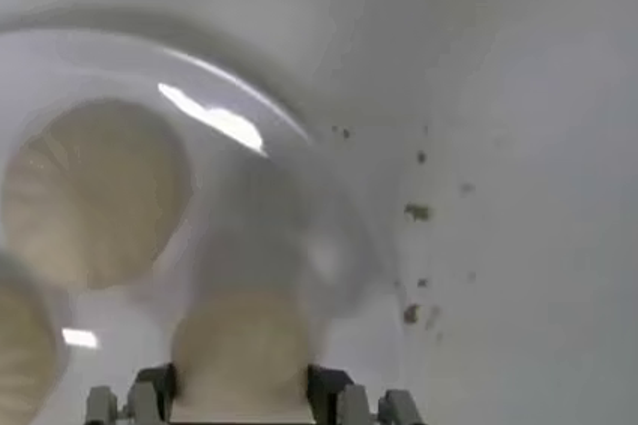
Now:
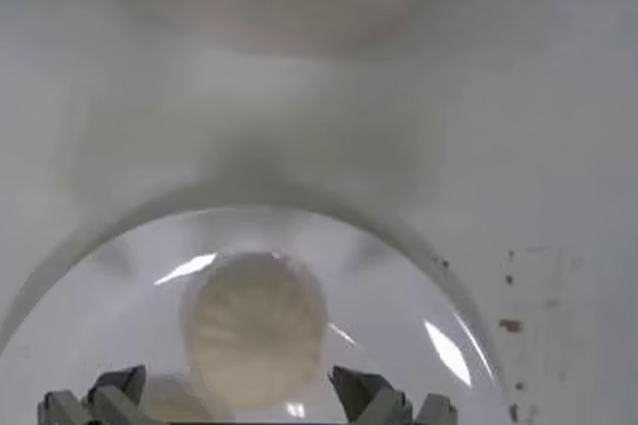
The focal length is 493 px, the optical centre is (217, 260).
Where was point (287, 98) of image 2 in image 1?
out of view
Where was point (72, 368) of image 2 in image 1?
out of view
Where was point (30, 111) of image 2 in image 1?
out of view
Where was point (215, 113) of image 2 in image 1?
out of view
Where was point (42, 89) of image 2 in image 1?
out of view
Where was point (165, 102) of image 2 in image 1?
out of view
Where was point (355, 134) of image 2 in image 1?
out of view
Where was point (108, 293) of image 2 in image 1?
out of view
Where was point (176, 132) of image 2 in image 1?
out of view
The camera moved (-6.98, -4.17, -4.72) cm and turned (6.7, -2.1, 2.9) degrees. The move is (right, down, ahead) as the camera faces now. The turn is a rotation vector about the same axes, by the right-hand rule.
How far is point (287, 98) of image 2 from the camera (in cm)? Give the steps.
Same point in image 1: out of view, so can't triangulate
Depth by eye ≈ 30.9 cm
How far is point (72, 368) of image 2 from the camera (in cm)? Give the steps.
Same point in image 1: out of view, so can't triangulate
Depth by eye ≈ 28.5 cm
